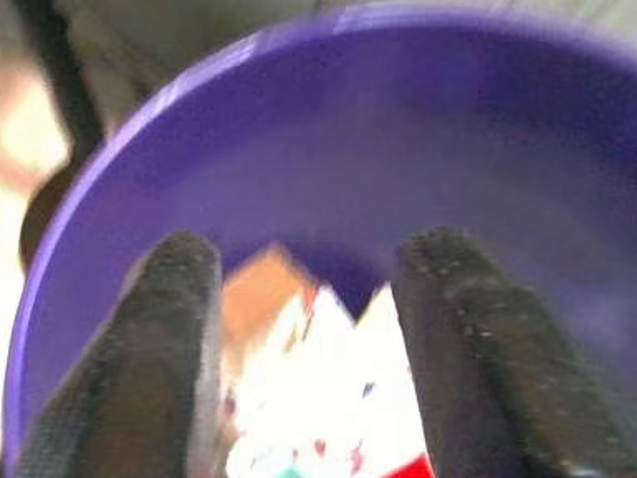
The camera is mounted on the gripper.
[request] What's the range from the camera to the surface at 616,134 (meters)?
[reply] 0.283 m
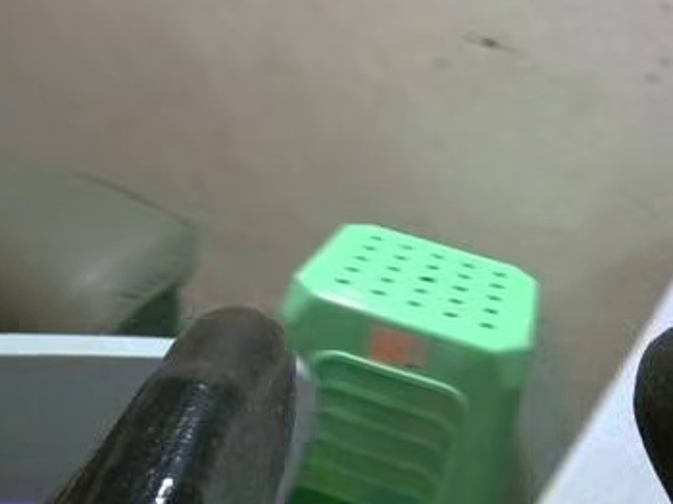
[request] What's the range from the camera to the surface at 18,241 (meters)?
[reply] 0.880 m
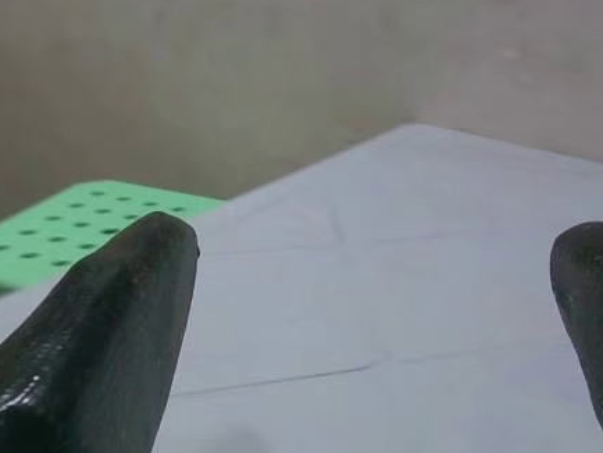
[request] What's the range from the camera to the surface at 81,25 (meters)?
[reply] 0.880 m
